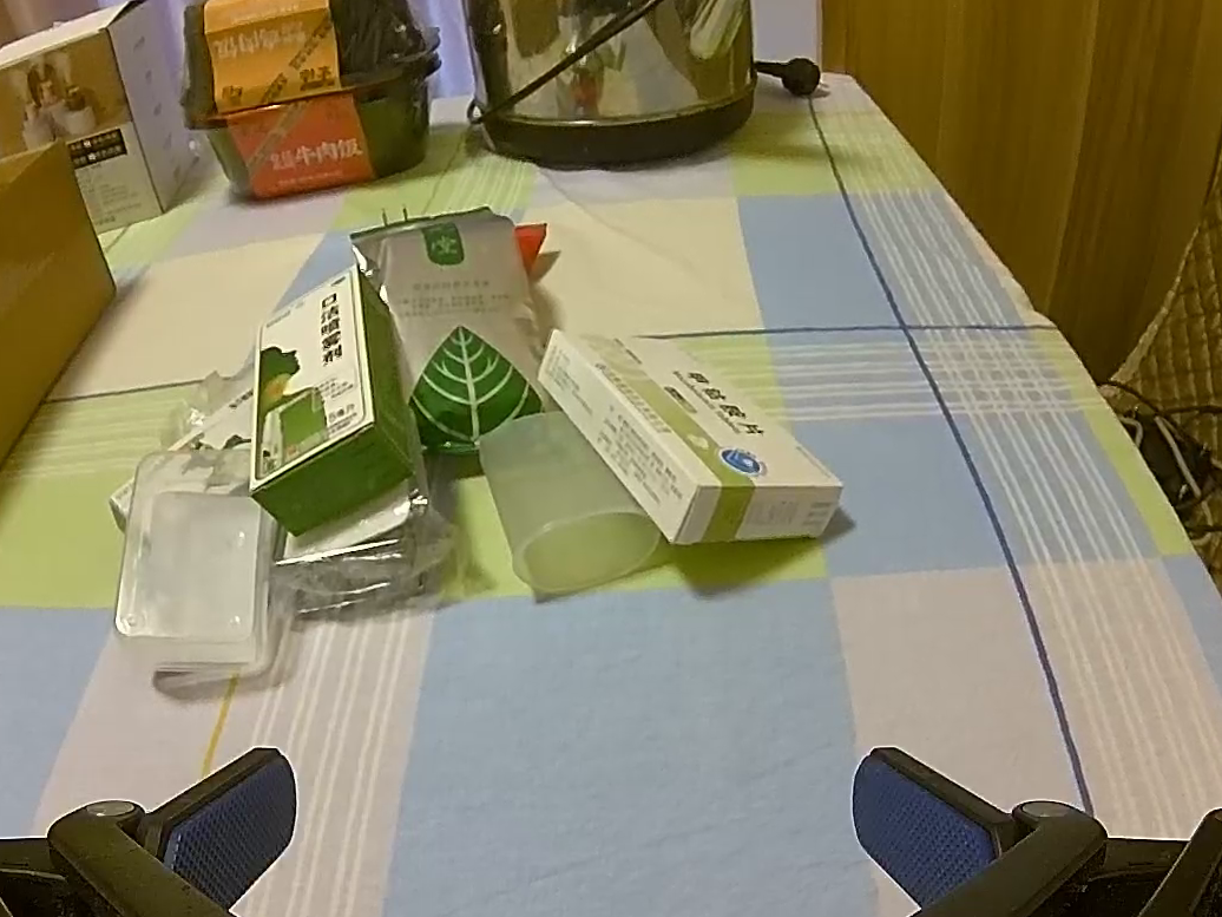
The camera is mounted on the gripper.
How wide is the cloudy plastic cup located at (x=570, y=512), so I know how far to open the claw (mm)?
My estimate is 45mm.
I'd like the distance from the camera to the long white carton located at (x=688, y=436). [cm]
The depth is 31.1cm.
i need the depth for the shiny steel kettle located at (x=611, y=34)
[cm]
Estimated at 52.1cm.
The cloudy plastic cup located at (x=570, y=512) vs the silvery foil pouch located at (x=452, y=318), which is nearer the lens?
The cloudy plastic cup is nearer.
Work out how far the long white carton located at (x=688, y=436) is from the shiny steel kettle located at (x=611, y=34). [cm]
Close to 36.9cm.
